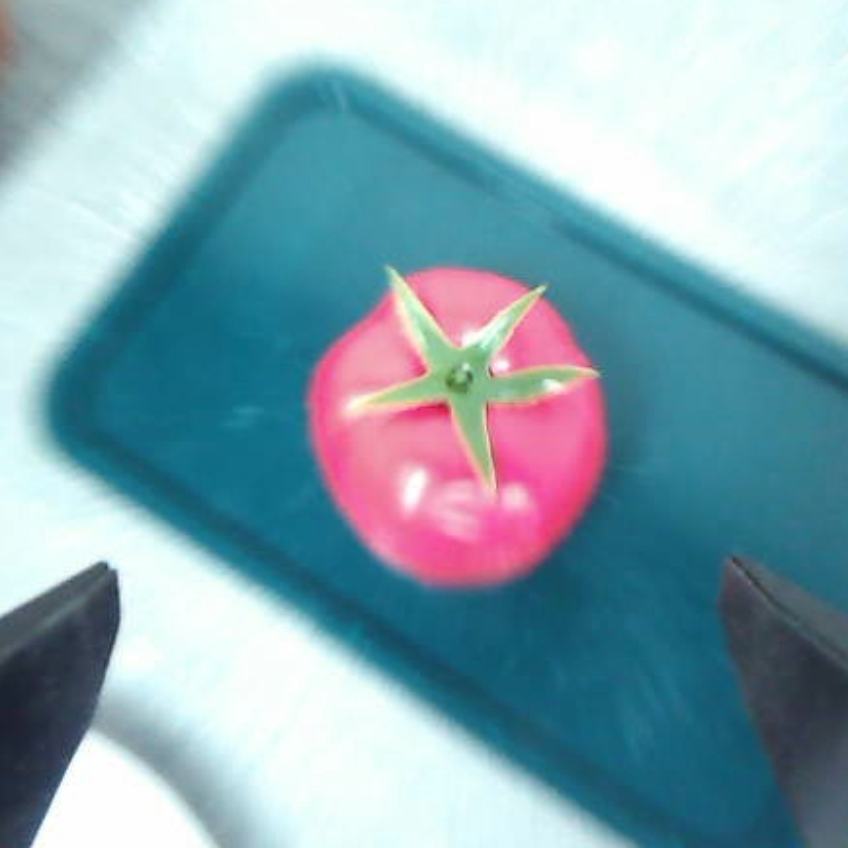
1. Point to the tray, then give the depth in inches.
757,499, 10.7 inches
